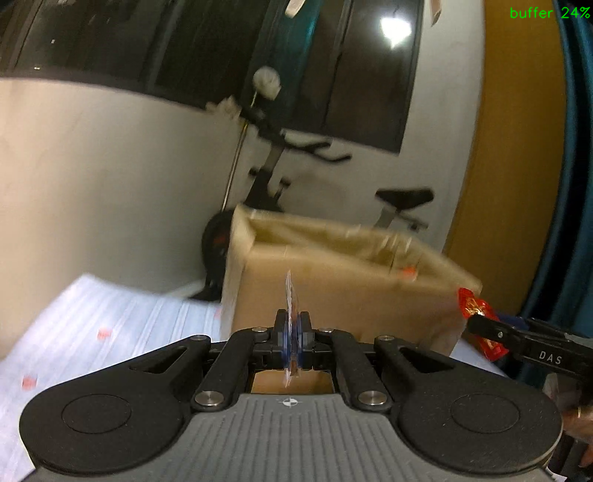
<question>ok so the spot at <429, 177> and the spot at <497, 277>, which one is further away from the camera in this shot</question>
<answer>It would be the spot at <429, 177>.</answer>
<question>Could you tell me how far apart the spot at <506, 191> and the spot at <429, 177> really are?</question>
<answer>Around 26.7 inches, point to point.</answer>
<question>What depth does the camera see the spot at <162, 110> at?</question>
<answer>Around 42.6 inches.</answer>
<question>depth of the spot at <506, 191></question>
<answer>It's about 24.0 inches away.</answer>
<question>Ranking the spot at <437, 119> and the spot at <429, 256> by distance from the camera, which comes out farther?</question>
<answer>That would be the spot at <437, 119>.</answer>
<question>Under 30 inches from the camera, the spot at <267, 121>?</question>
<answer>nope</answer>
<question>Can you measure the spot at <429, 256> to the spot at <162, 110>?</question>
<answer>Around 49.7 inches.</answer>
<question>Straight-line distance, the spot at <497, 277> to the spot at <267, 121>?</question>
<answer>Approximately 47.7 inches.</answer>
